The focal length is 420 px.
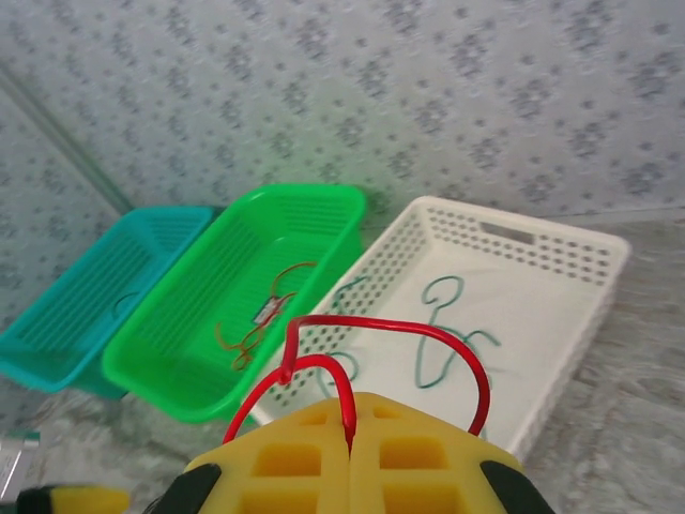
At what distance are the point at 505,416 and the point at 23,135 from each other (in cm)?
86.1

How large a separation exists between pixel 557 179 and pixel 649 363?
0.250m

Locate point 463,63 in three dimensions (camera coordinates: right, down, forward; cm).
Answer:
(13.5, -21.8, 46.8)

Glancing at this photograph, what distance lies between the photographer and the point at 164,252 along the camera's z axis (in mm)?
854

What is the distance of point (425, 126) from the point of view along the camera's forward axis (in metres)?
0.540

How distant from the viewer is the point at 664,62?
409 mm

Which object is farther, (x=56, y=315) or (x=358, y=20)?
(x=56, y=315)

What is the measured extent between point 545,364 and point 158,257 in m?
0.737

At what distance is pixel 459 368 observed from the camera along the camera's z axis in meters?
0.449

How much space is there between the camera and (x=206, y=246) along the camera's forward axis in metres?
0.651

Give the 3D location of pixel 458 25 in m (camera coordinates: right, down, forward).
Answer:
(0.122, -0.247, 0.441)

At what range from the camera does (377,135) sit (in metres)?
0.571

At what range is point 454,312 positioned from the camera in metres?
0.502

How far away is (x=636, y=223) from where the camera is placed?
1.639 ft

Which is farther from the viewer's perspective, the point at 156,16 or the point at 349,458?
the point at 156,16

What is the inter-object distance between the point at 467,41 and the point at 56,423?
0.775m

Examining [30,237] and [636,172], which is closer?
[636,172]
